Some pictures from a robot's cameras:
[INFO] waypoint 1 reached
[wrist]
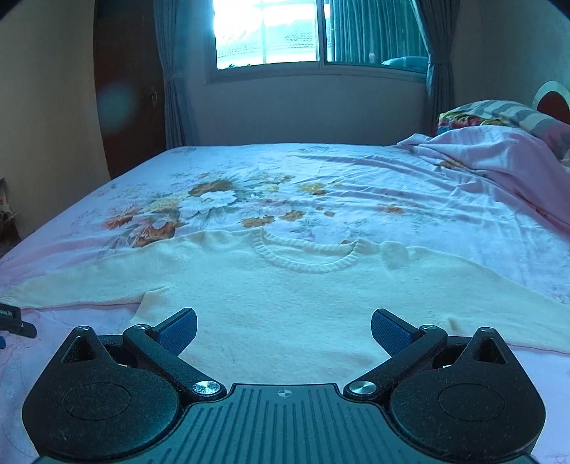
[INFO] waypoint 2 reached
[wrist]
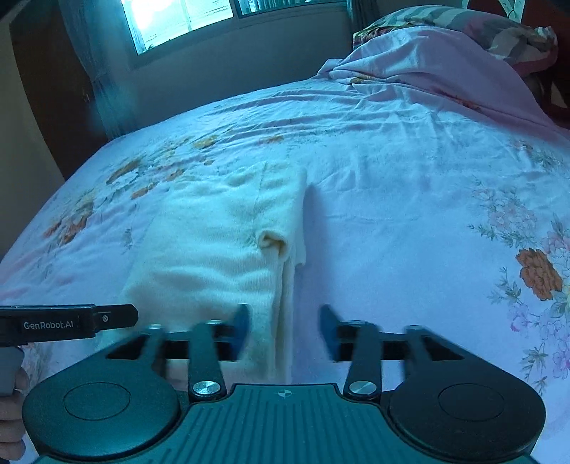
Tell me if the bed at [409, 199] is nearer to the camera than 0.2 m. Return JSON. {"estimate": false}
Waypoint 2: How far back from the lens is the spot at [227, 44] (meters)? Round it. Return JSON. {"estimate_m": 1.38}
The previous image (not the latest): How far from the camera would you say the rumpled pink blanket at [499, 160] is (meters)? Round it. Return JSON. {"estimate_m": 0.53}
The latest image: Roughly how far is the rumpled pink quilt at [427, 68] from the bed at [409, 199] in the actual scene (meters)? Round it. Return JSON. {"estimate_m": 0.46}
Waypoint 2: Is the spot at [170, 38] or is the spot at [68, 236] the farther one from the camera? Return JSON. {"estimate": "spot at [170, 38]"}
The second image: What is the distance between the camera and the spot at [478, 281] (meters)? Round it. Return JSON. {"estimate_m": 0.18}
